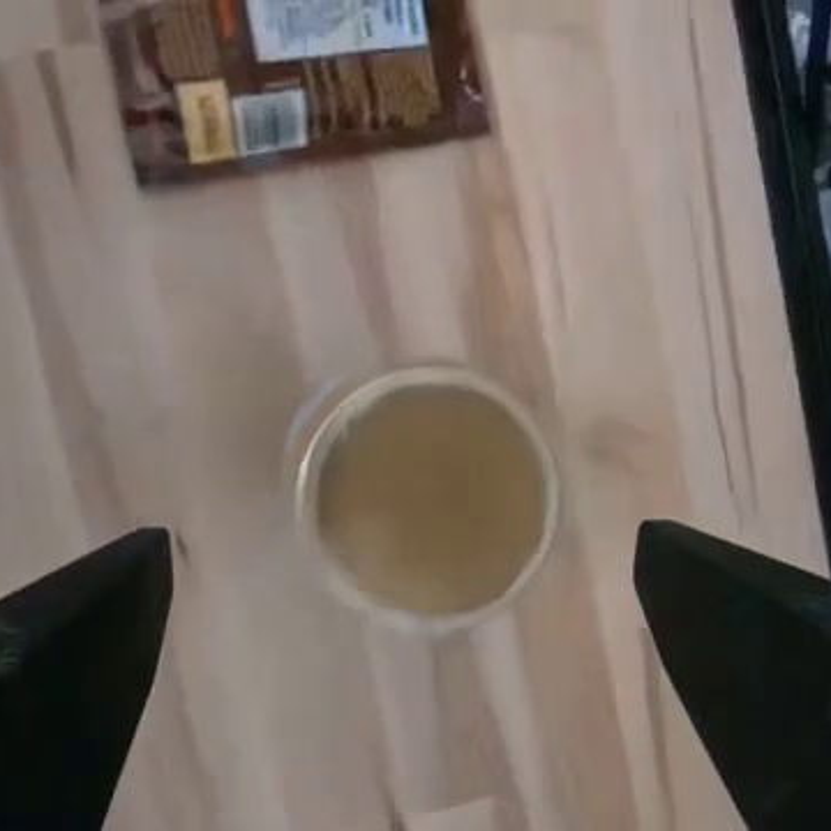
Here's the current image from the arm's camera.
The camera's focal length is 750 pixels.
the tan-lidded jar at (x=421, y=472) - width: 58 mm
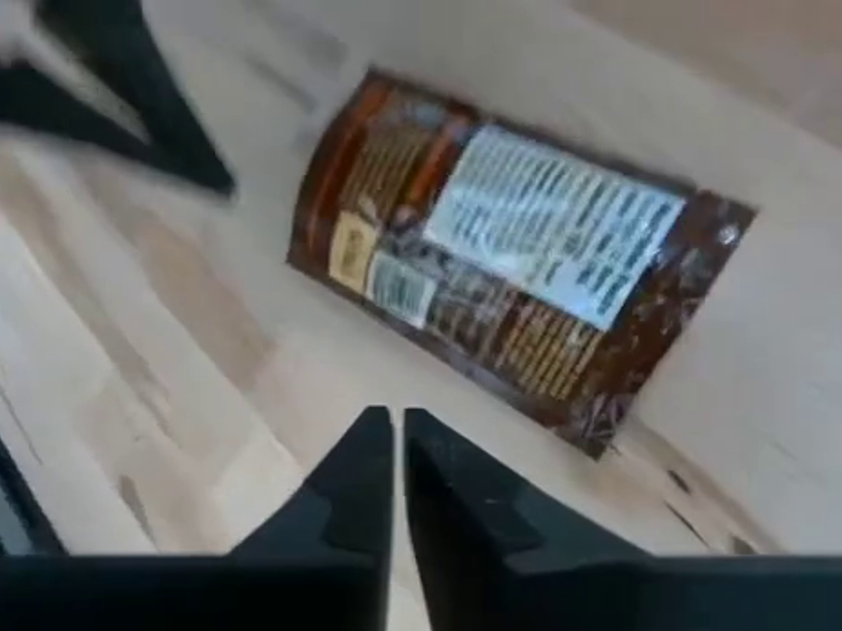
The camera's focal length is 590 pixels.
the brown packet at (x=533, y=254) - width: 77 mm
